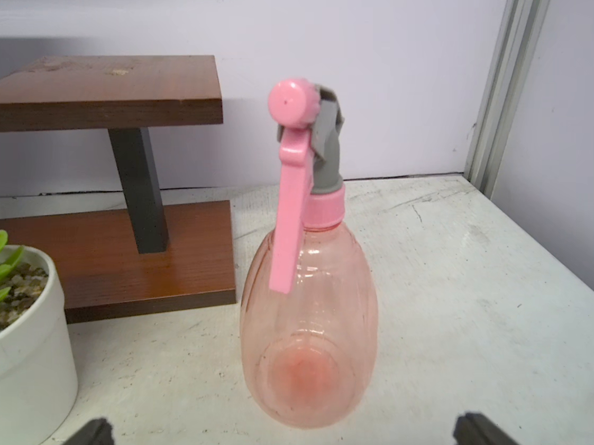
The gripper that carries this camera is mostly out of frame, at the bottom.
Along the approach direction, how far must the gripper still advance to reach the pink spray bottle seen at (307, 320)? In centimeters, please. 8.3 centimeters.
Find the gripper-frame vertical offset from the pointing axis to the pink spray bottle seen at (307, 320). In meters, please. Down by 0.032 meters.
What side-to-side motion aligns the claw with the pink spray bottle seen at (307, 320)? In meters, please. Right by 0.011 meters.
